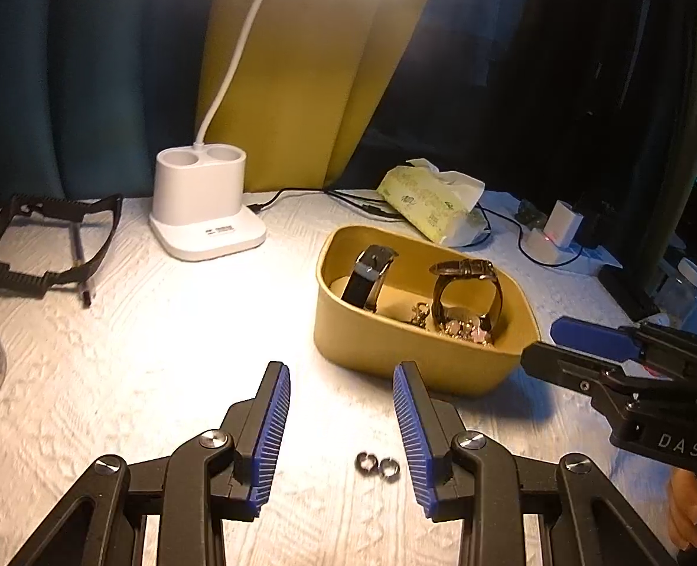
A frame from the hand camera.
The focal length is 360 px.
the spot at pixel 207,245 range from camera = 11.7 inches
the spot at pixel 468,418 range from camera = 9.1 inches
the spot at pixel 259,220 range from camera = 13.9 inches
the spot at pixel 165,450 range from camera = 6.3 inches
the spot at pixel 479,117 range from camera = 35.5 inches
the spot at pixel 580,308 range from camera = 15.7 inches
